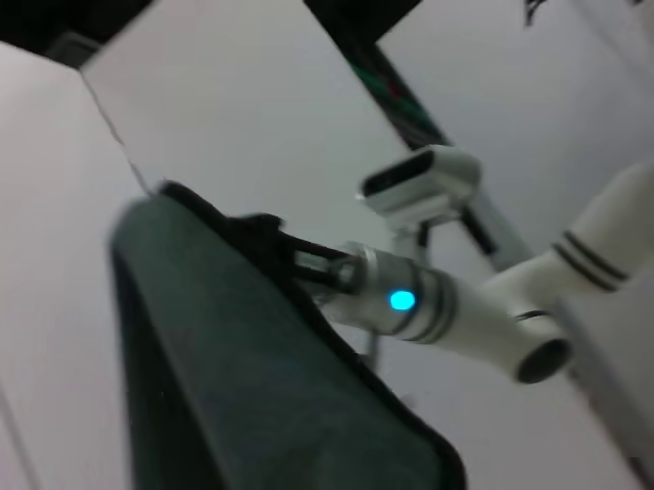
the spot at <463, 401> compared to the spot at <143, 56>, nearer:
The spot at <463, 401>
